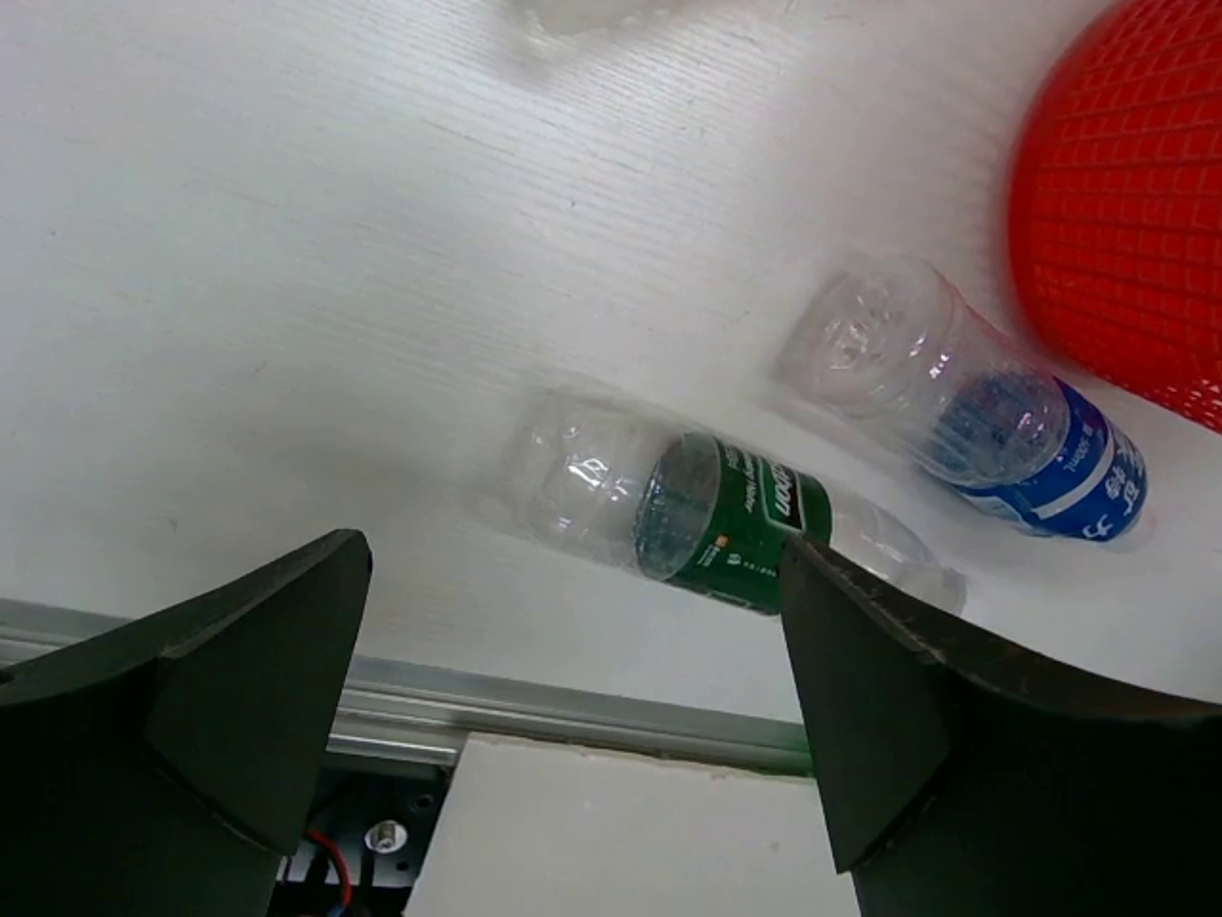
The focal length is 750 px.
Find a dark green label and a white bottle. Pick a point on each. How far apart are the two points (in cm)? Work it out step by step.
Dark green label: pixel (770, 501), depth ≈ 28.3 cm
White bottle: pixel (888, 352), depth ≈ 33.4 cm
Difference in the image plane ≈ 9.1 cm
Depth difference = 33.4 - 28.3 = 5.1 cm
Straight-line distance = √(difference in the image plane² + depth difference²) = √(9.1² + 5.1²) = 10.4 cm
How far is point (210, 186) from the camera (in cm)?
25.4
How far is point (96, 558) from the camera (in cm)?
28.5
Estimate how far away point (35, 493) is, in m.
0.273
